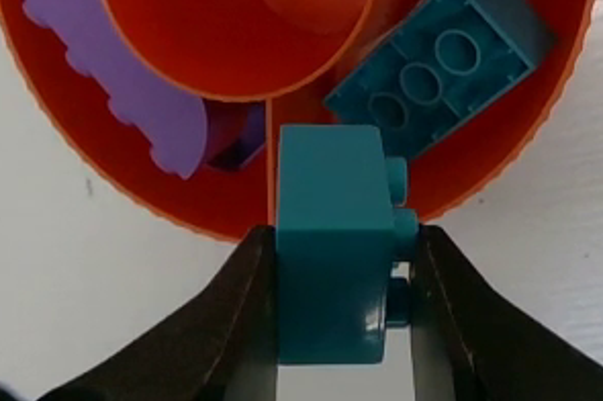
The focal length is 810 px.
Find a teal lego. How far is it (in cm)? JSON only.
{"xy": [348, 232], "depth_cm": 13.0}
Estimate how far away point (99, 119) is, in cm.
21.4
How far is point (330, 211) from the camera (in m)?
0.13
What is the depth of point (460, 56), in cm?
21.1
